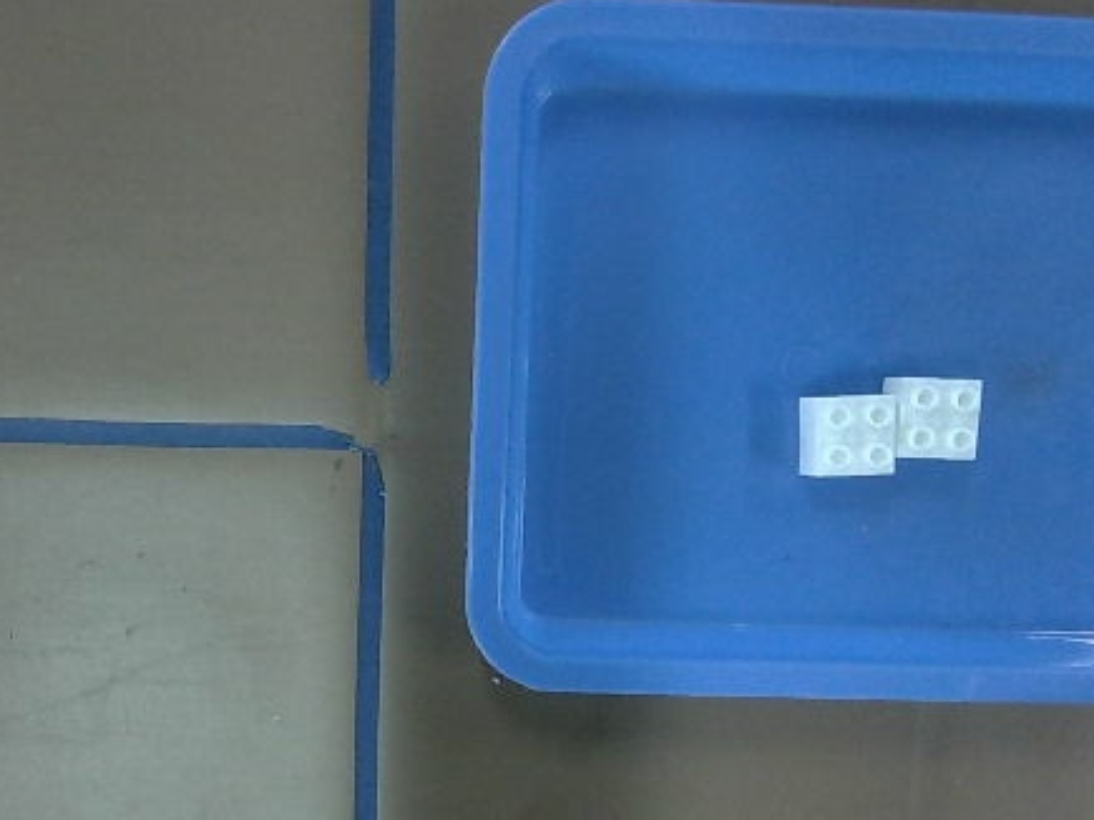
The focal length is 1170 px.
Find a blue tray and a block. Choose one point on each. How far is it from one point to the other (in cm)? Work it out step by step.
Blue tray: at (753, 210), depth: about 47.3 cm
Block: at (848, 431), depth: about 46.4 cm
Offset across the image: about 9.7 cm
Depth offset = 47.3 - 46.4 = 0.9 cm
Total distance = sqrt(offset across the image^2 + depth offset^2) = sqrt(9.7^2 + 0.9^2) = 9.7 cm
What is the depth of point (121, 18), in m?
0.461
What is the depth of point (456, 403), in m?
0.481
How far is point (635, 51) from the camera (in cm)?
44.4
